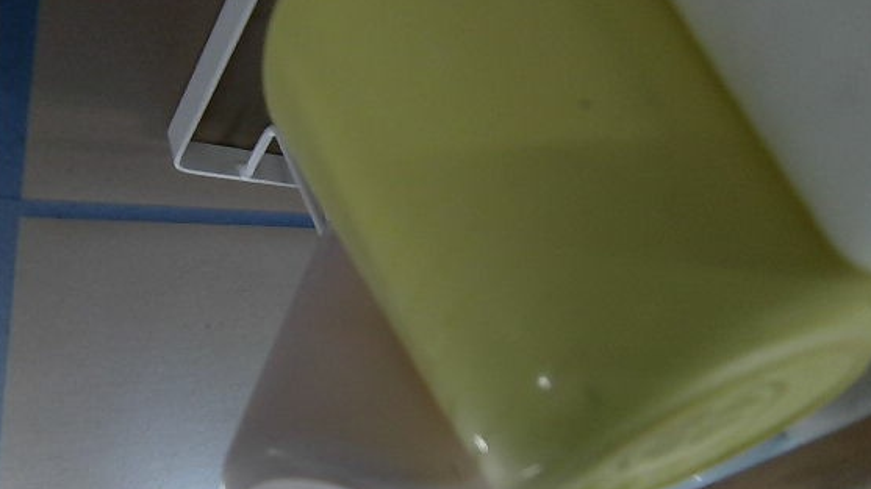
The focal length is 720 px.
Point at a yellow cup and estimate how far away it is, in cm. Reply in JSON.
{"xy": [599, 271], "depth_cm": 8.3}
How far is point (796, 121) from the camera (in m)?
0.078
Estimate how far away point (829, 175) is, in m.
0.076
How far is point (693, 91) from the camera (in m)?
0.084
